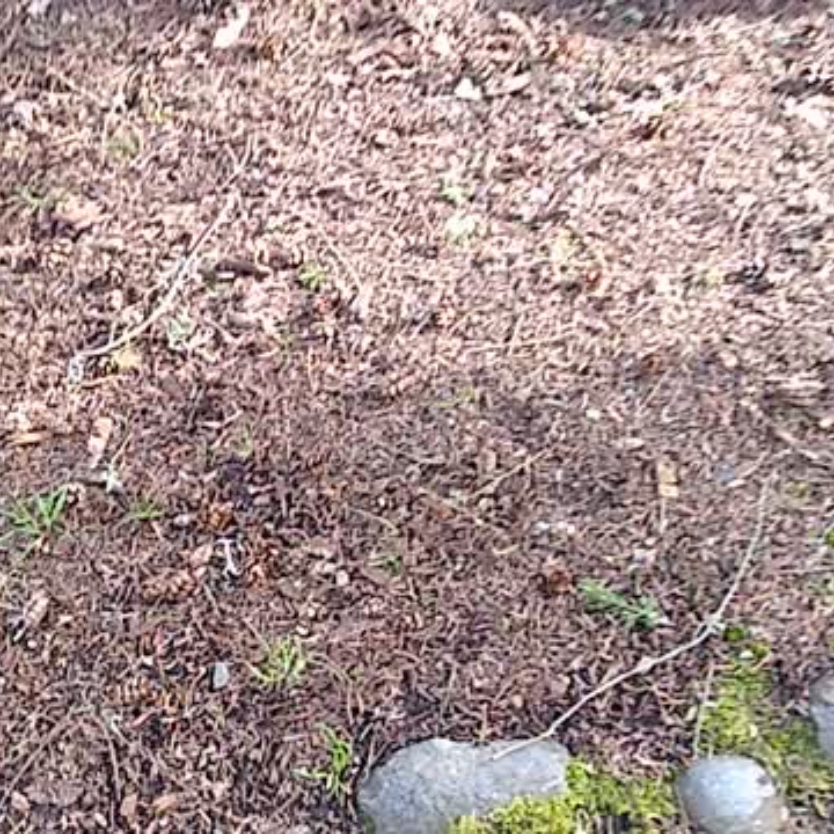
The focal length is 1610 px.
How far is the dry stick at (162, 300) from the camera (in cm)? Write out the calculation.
Edge pixels: (237, 200), (77, 362)
True size ≈ 33.6 cm
Size in pixels = √((237 − 77)² + (362 − 200)²) = 228 px
Distance from the camera = focal length × true size / size in pixels = 1610 × 33.6 / 228 = 237.3 cm
